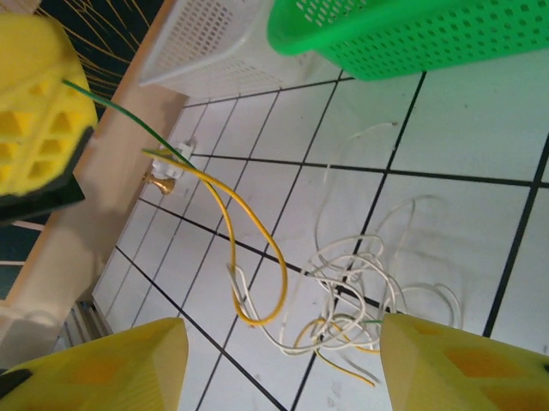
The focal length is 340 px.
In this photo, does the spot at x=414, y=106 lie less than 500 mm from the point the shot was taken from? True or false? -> True
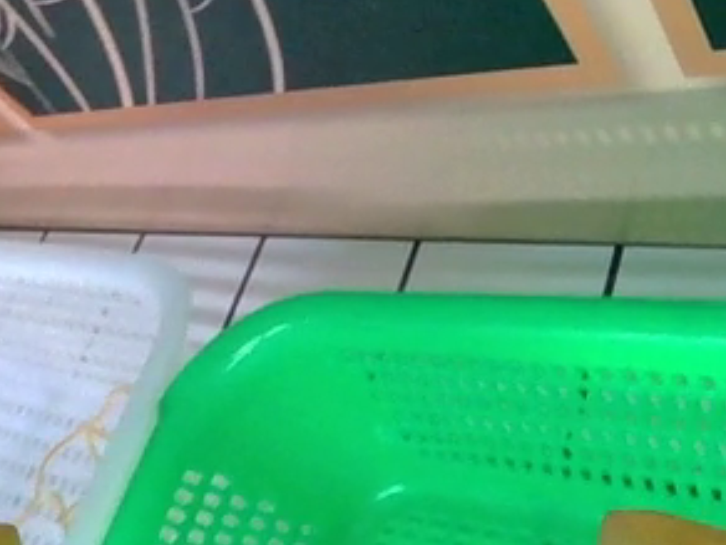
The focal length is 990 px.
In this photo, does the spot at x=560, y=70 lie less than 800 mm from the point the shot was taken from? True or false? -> True
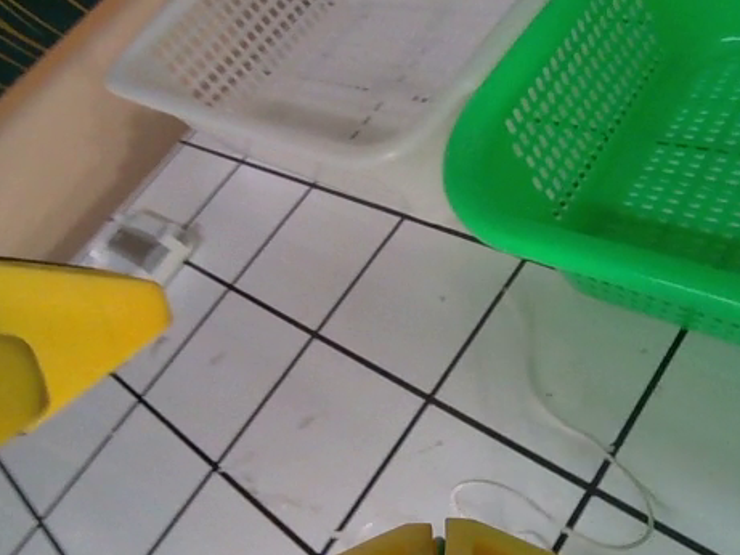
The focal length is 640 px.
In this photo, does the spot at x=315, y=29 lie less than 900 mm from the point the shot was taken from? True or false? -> True
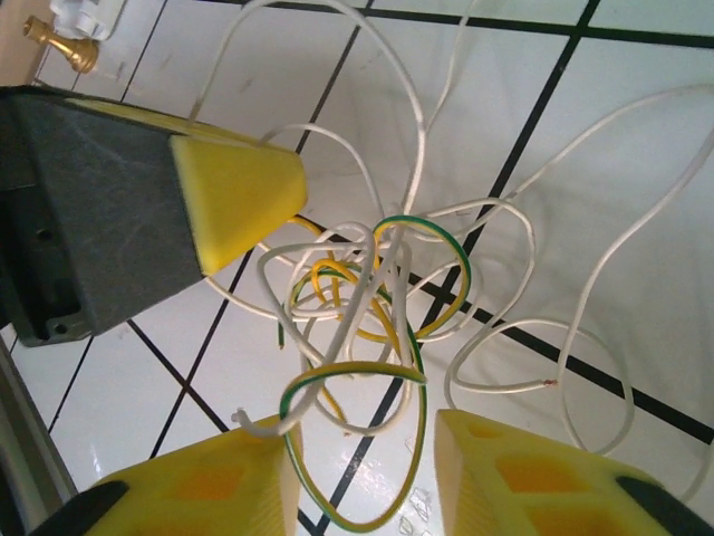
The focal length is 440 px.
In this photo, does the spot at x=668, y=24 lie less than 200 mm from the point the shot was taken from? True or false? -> True
